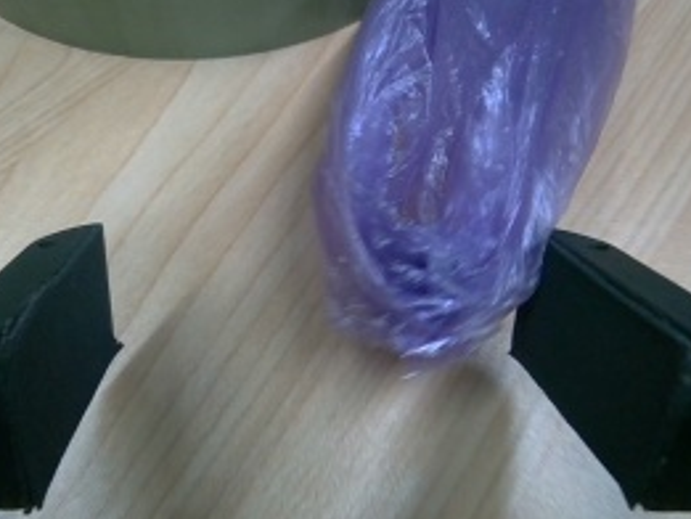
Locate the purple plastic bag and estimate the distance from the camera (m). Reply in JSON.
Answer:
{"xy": [469, 146], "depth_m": 0.089}

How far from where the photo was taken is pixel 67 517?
0.091 meters

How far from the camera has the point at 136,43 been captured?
0.455 feet

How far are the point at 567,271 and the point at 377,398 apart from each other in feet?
0.139

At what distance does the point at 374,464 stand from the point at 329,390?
0.015m

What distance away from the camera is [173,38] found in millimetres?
138

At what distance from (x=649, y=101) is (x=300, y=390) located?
0.118m

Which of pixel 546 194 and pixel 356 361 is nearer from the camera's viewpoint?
pixel 546 194

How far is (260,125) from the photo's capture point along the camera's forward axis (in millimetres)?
136

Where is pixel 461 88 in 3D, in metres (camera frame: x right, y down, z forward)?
(0.018, -0.027, 0.094)

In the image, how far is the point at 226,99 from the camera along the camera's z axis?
0.457 ft

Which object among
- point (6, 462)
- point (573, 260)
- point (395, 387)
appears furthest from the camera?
point (395, 387)

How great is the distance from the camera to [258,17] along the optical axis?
0.452 ft

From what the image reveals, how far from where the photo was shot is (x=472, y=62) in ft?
0.313

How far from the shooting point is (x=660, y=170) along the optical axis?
144 mm

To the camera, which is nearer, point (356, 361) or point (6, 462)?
point (6, 462)

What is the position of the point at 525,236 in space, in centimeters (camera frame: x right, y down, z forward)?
(2.6, -0.3, 8.7)

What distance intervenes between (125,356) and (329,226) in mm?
50
